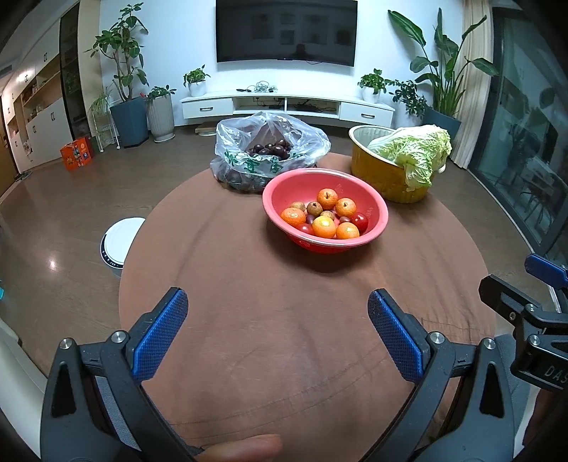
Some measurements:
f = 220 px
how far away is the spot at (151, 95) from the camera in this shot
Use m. 1.604 meters
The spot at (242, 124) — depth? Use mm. 460 millimeters
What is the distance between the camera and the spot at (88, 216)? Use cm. 113.8 centimeters
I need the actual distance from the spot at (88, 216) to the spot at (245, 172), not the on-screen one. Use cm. 149.1 centimeters
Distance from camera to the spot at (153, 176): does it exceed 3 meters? Nope
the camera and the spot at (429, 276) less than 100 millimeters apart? Nope
